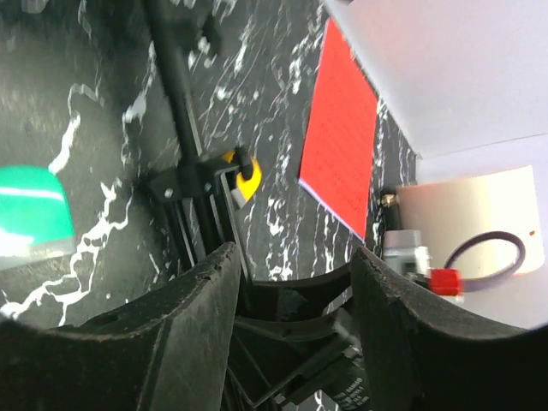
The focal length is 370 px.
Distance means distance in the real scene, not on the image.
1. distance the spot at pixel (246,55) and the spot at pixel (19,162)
approximately 25.5 cm
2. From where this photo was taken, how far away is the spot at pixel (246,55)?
approximately 40.2 cm
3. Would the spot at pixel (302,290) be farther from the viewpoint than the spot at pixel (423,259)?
yes
